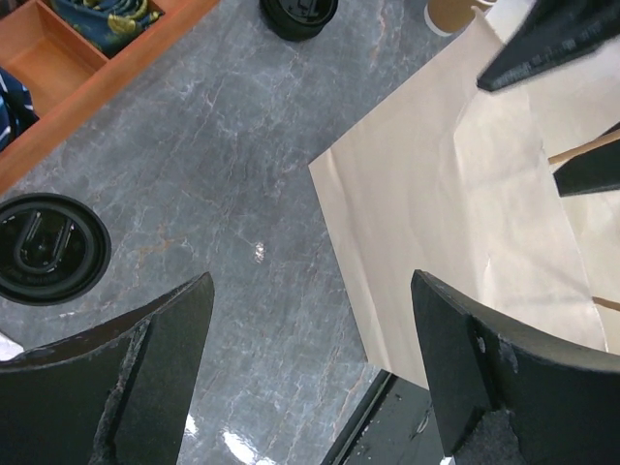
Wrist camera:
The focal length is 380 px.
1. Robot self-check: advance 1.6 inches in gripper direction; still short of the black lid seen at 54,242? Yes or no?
Yes
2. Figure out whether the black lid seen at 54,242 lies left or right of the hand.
left
